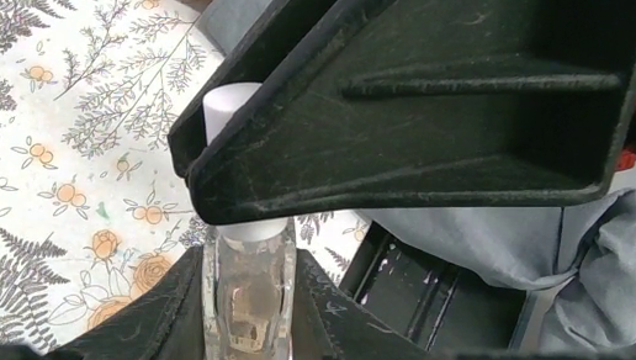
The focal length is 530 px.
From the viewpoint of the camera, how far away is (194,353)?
0.102 meters

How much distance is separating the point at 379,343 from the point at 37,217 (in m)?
0.314

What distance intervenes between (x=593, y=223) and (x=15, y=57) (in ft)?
1.367

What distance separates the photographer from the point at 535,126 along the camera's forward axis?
0.112 m

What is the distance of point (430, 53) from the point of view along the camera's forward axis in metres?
0.097

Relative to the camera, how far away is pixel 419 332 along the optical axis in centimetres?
40.3

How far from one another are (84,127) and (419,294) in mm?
278

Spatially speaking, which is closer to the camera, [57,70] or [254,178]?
[254,178]

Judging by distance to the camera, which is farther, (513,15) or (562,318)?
(562,318)

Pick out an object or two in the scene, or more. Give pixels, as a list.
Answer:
- small clear bottle [247, 323]

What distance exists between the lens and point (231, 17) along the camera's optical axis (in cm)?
40.2

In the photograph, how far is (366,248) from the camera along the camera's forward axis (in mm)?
413

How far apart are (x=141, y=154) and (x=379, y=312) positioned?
20.9 cm

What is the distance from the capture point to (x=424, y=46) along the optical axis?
0.315 ft

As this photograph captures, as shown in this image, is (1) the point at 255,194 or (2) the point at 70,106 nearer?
(1) the point at 255,194

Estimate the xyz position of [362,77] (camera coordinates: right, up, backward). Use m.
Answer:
(0.007, 0.018, -0.094)

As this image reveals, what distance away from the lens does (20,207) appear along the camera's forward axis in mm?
327

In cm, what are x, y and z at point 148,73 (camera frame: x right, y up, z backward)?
(-12.9, 8.1, -39.3)
